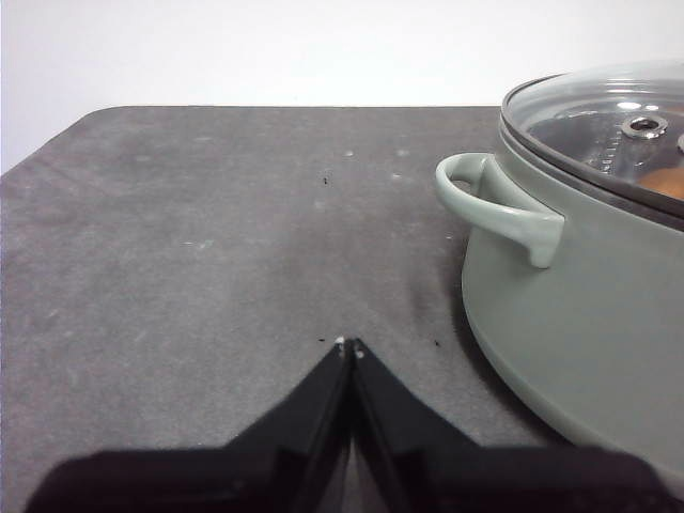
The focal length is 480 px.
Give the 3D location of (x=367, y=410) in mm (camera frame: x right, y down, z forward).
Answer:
(3, 30, 93)

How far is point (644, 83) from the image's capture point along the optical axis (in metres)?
0.310

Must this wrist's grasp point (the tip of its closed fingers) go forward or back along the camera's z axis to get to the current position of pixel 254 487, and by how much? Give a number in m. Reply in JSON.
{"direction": "back", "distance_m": 0.080}

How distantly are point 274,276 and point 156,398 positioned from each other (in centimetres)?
12.6

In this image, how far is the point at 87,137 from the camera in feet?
2.007

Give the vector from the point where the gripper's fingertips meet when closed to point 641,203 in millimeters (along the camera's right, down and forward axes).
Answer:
(102, -46, 38)

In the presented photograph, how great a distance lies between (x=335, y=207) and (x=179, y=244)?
0.144 m

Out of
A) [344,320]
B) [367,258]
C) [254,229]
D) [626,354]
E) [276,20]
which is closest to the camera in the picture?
[626,354]

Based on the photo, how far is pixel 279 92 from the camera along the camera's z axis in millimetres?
723

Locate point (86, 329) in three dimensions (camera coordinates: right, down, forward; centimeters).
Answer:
(-16.9, 4.6, 31.2)

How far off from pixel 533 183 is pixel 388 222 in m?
0.232

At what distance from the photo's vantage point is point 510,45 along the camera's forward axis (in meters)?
0.703

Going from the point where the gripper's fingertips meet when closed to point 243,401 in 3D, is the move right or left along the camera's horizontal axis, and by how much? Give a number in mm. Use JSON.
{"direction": "left", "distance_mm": 59}

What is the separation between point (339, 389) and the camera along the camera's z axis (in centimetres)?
10.3

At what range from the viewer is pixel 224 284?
1.164ft

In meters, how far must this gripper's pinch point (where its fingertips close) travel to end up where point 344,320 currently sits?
0.193

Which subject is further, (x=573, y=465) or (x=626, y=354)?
(x=626, y=354)

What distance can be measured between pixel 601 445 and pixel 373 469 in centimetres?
16.4

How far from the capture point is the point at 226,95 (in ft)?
2.365

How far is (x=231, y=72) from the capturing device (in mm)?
704

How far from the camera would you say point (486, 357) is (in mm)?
272

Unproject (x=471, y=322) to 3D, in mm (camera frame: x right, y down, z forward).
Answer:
(71, 38, 285)

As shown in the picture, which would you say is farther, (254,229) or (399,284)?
(254,229)

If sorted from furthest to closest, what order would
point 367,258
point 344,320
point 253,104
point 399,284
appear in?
point 253,104
point 367,258
point 399,284
point 344,320

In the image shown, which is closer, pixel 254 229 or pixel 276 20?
pixel 254 229

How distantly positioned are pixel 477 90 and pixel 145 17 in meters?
0.481

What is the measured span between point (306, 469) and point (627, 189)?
156 millimetres
